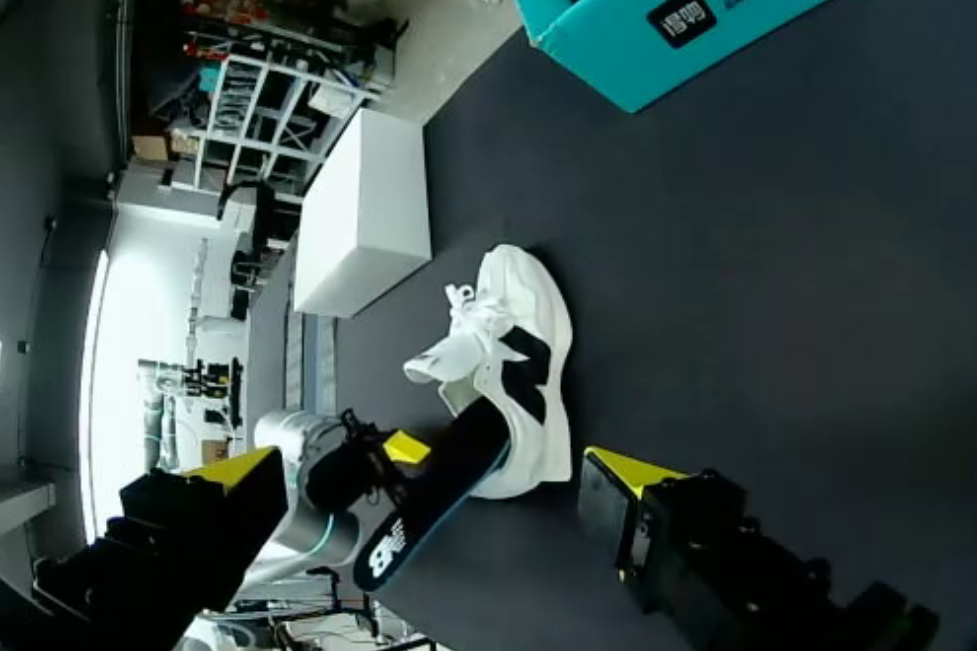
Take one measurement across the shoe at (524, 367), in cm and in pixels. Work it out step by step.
True size ~ 15.0 cm
Edges: (450, 409), (570, 342)
Apparent size = sqrt((570 - 450)**2 + (409 - 342)**2) = 137 px
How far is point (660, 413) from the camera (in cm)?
33.4
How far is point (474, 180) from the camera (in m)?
0.631
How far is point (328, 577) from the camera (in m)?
1.730
